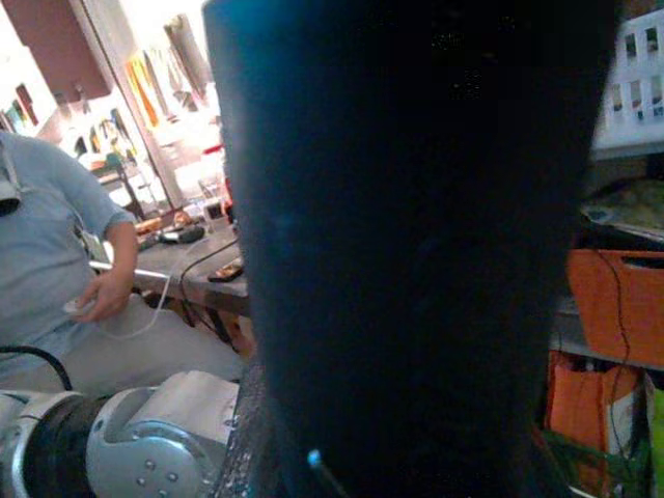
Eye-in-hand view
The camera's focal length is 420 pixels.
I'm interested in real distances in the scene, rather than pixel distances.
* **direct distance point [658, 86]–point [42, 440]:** 67.9 centimeters.
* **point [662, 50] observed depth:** 48.0 centimeters.
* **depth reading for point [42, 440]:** 23.7 centimeters.
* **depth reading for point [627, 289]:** 61.9 centimeters.
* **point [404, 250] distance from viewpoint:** 5.1 centimeters.
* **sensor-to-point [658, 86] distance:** 49.6 centimeters.
